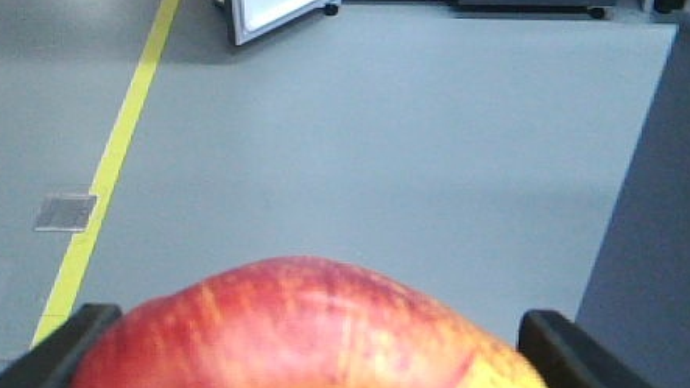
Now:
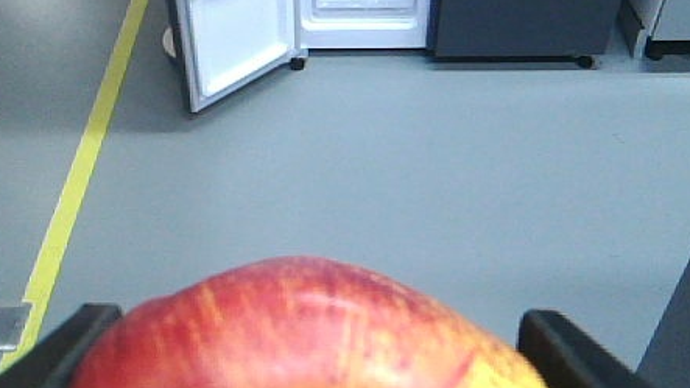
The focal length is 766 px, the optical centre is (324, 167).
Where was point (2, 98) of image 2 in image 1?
[65, 33]
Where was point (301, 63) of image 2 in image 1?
[334, 9]
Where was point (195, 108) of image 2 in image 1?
[239, 41]
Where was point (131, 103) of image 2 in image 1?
[181, 40]
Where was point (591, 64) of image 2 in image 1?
[603, 15]
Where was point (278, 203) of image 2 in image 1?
[311, 124]
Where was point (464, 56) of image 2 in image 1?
[485, 5]
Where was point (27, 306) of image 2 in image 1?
[93, 198]
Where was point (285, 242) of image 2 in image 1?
[318, 155]
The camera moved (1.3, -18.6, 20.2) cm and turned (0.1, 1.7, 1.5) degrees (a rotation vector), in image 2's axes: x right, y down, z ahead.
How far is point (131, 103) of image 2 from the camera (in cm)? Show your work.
In image 1: (181, 40)
Lens distortion: small
With the camera's turn undone = (181, 40) rotated by (-0.1, -1.7, -1.5) degrees = (154, 45)
Shift in y = 45 - 103 = -58 px
Pixels from centre = 45 - 167 = -122 px
Depth = (focal length * move down - pixels from centre * move ahead) / shift = (766 * (-18.6) - (-122) * 20.2) / (-58) = (-14247.6 - (-2464.4)) / (-58) = -11783.2 / (-58) = 203.2 cm
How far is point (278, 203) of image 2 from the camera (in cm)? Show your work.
In image 1: (311, 124)
Lens distortion: small
With the camera's turn undone = (311, 124) rotated by (-0.1, -1.7, -1.5) degrees = (287, 126)
Shift in y = 126 - 203 = -77 px
Pixels from centre = 126 - 167 = -41 px
Depth = (focal length * move down - pixels from centre * move ahead) / shift = (766 * (-18.6) - (-41) * 20.2) / (-77) = (-14247.6 - (-828.2)) / (-77) = -13419.4 / (-77) = 174.3 cm
